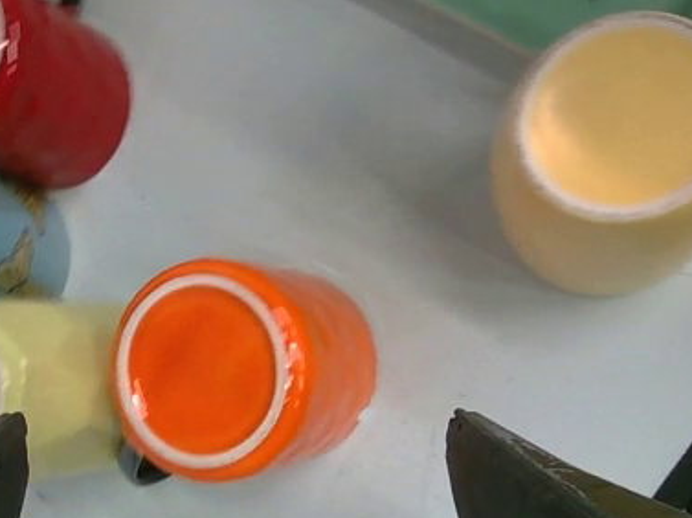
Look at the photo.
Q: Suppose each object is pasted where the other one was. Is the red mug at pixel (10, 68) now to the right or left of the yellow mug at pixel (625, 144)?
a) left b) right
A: b
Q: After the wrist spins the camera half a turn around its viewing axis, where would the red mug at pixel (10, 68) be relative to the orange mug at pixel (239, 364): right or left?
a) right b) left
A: a
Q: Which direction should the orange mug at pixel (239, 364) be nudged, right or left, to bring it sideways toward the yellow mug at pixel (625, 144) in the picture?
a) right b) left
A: a
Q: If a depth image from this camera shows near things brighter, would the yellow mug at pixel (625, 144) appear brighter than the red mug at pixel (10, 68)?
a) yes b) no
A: a
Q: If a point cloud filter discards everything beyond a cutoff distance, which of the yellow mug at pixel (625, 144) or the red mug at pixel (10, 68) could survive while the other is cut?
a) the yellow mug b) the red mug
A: a
